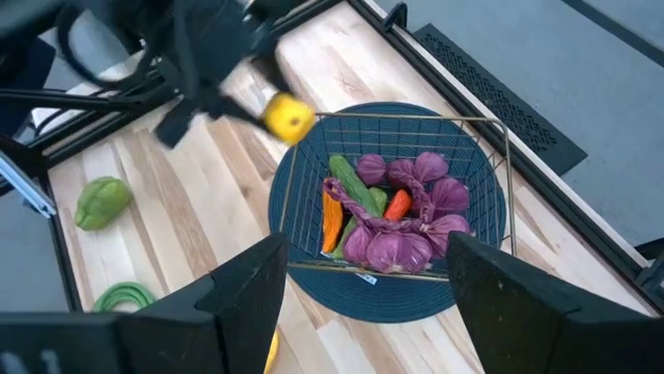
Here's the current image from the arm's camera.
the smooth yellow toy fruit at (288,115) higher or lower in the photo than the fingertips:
higher
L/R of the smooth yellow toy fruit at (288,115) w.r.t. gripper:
left
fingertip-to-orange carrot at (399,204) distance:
41.6 centimetres
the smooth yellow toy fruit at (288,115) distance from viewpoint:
32.7 centimetres
